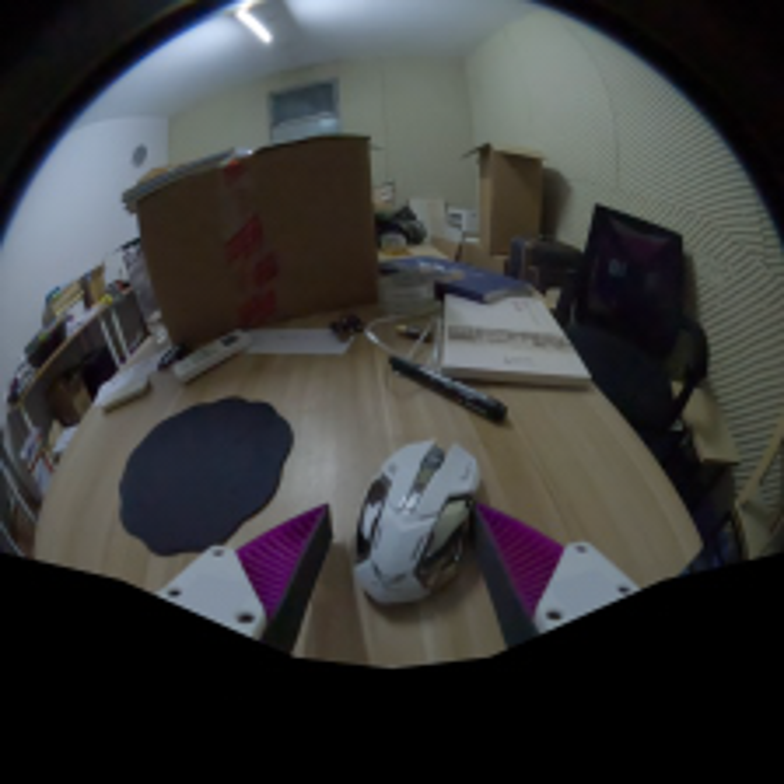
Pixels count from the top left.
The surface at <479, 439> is 0.0 centimetres above the table.
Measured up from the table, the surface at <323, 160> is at 26.4 centimetres.
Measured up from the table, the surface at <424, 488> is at 6.6 centimetres.
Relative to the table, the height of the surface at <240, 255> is 13.3 centimetres.
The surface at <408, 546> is 5.9 centimetres above the table.
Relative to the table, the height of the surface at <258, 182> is 25.0 centimetres.
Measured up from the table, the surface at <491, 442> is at 0.0 centimetres.
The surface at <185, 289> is 10.7 centimetres above the table.
